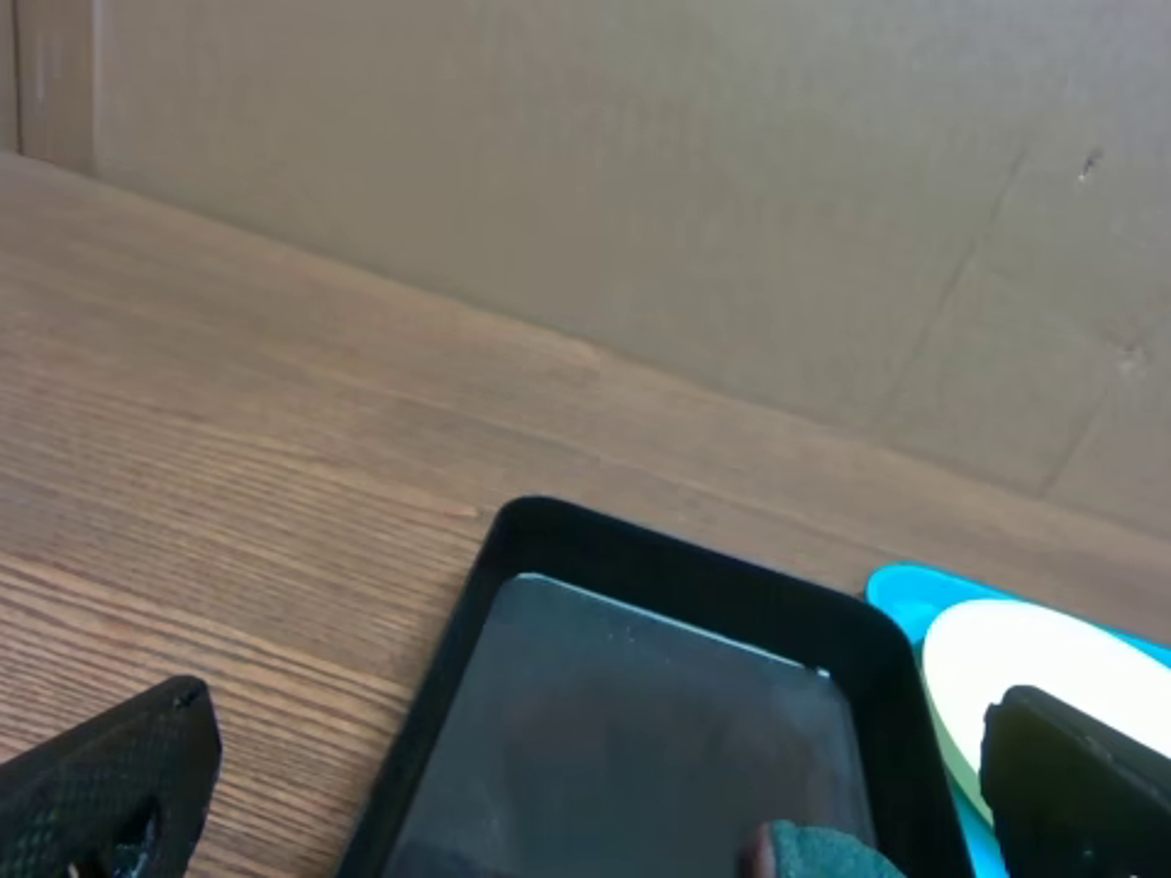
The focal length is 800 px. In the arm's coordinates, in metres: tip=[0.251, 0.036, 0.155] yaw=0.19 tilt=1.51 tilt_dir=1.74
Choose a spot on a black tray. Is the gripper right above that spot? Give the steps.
Black tray: pixel (813, 632)
Going straight down, the gripper lands: below the picture
Offset right in the picture ≈ 0.149 m
Offset up in the picture ≈ 0.209 m
Picture right, in the arm's axes = (cos(yaw), sin(yaw)) = (cos(0.19), sin(0.19)) = (0.982, 0.189)
Picture up, in the arm's axes = (-sin(yaw), cos(yaw)) = (-0.189, 0.982)
Move = offset right · picture right + offset up · picture up = 0.149 · (0.982, 0.189) + 0.209 · (-0.189, 0.982) = (0.107, 0.233) m
New position = tip + move = (0.251, 0.036) + (0.107, 0.233) = (0.358, 0.269) m
Length of the move = √(0.107² + 0.233²) = 0.256 m
Lined up (within 0.02 m)? 0.256 ≥ 0.02, so no
